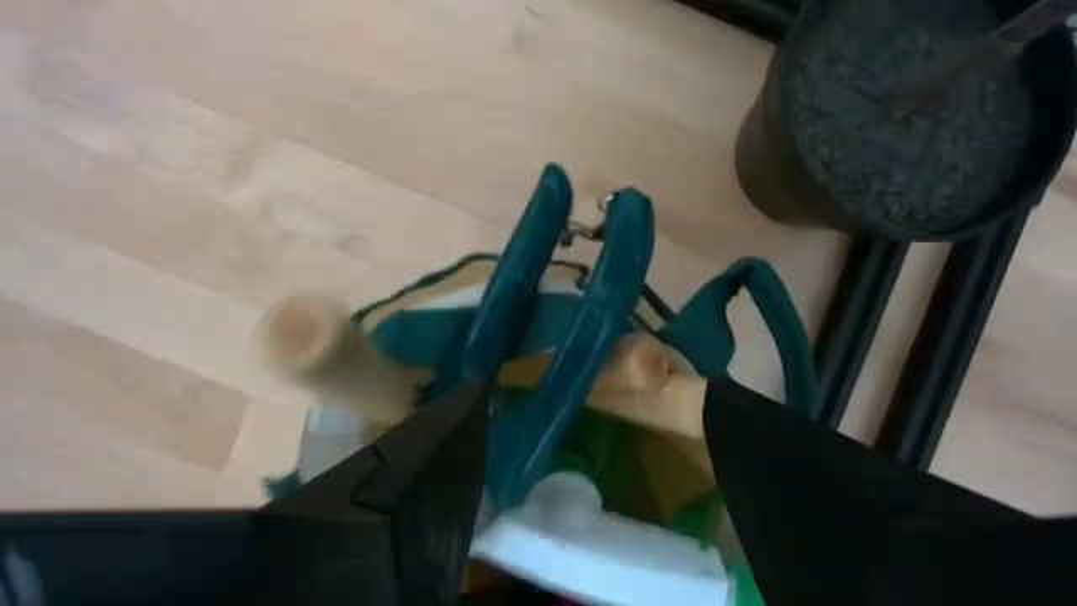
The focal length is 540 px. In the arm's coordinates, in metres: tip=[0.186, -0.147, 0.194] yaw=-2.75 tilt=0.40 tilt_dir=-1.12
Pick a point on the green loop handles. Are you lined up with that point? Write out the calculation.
Green loop handles: pixel (593, 337)
Spot straight below the gripper: (583, 376)
Gap right in the picture ≈ 0.003 m
Gap up in the picture ≈ 0.011 m
Picture right, in the arm's axes = (cos(yaw), sin(yaw)) = (cos(-2.75), sin(-2.75)) = (-0.924, -0.382)
Picture up, in the arm's axes = (-sin(yaw), cos(yaw)) = (0.382, -0.924)
Move = gap right * picture right + gap up * picture up = 0.003 * (-0.924, -0.382) + 0.011 * (0.382, -0.924) = (0.001, -0.011) m
Goal = tip + move = (0.186, -0.147) + (0.001, -0.011) = (0.187, -0.158) m
Length of the move = sqrt(0.001^2 + (-0.011)^2) = 0.011 m
Lined up (within 0.02 m)? 0.011 < 0.02, so yes
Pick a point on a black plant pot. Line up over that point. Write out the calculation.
Black plant pot: pixel (902, 116)
Spot straight below the gripper: (583, 376)
Gap right in the picture ≈ 0.135 m
Gap up in the picture ≈ 0.099 m
Picture right, in the arm's axes = (cos(yaw), sin(yaw)) = (cos(-2.75), sin(-2.75)) = (-0.924, -0.382)
Picture up, in the arm's axes = (-sin(yaw), cos(yaw)) = (0.382, -0.924)
Move = gap right * picture right + gap up * picture up = 0.135 * (-0.924, -0.382) + 0.099 * (0.382, -0.924) = (-0.087, -0.143) m
Goal = tip + move = (0.186, -0.147) + (-0.087, -0.143) = (0.099, -0.290) m
Length of the move = sqrt((-0.087)^2 + (-0.143)^2) = 0.167 m
Lined up already (within 0.02 m)? 0.167 >= 0.02, so no
